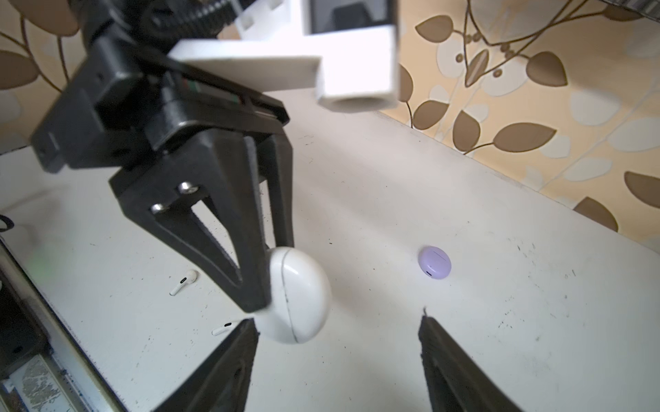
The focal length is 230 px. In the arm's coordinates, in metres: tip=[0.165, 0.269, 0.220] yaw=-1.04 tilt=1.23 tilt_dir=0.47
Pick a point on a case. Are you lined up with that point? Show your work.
Case: at (299, 303)
Where the gripper would land if it went straight down: (302, 394)
Offset right in the picture ≈ -0.015 m
Offset up in the picture ≈ 0.016 m
Picture right, in the arm's axes = (cos(yaw), sin(yaw)) = (cos(-1.04), sin(-1.04)) = (0.506, -0.862)
Picture up, in the arm's axes = (-sin(yaw), cos(yaw)) = (0.862, 0.506)
Move = offset right × picture right + offset up × picture up = -0.015 × (0.506, -0.862) + 0.016 × (0.862, 0.506) = (0.006, 0.021) m
New position = tip + move = (0.165, 0.269) + (0.006, 0.021) = (0.171, 0.290) m
Distance to move = √(0.006² + 0.021²) = 0.022 m
Lined up (within 0.02 m)? 0.022 ≥ 0.02, so no
